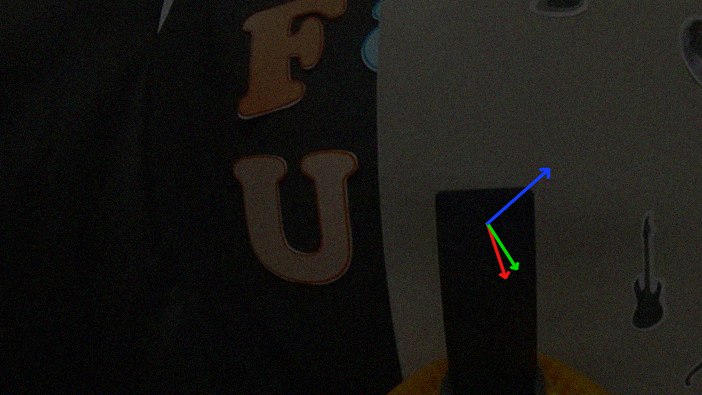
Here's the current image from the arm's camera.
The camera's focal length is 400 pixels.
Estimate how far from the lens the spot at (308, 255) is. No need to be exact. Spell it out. eight hundred ninety-three millimetres
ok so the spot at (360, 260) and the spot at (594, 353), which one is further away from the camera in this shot the spot at (360, 260)
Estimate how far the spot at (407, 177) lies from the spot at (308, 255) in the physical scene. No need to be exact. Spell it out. seven hundred fifty-four millimetres
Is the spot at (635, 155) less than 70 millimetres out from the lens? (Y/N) N
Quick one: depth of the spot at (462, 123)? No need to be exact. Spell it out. one hundred sixty-two millimetres
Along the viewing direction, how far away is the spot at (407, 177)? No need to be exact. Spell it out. one hundred sixty-eight millimetres
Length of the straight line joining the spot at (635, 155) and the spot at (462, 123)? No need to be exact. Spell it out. eighty-five millimetres
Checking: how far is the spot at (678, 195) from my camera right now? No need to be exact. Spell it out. one hundred thirty-five millimetres
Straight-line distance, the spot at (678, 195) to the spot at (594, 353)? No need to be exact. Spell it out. one hundred three millimetres
